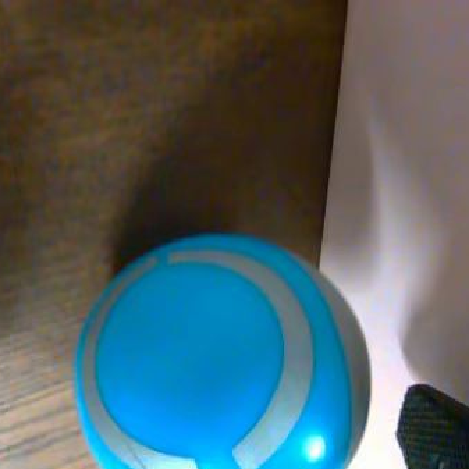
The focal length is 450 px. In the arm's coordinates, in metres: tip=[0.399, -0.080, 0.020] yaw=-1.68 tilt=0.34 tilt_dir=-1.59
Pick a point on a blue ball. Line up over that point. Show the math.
Blue ball: pixel (223, 370)
Where the gripper would land: (144, 326)
Gap right in the picture ≈ 0.002 m
Gap up in the picture ≈ 0.022 m (as if seen from straight overhead; perspective puts the point's pixel below the landing spot)
Picture right, in the arm's axes = (cos(yaw), sin(yaw)) = (cos(-1.68), sin(-1.68)) = (-0.109, -0.994)
Picture up, in the arm's axes = (-sin(yaw), cos(yaw)) = (0.994, -0.109)
Move = gap right × picture right + gap up × picture up = 0.002 × (-0.109, -0.994) + 0.022 × (0.994, -0.109) = (0.022, -0.004) m
Target = tip + move = (0.399, -0.080) + (0.022, -0.004) = (0.421, -0.084) m
Distance to move = √(0.022² + (-0.004)²) = 0.022 m
Lined up to begin with (within 0.02 m)? 0.022 ≥ 0.02, so no
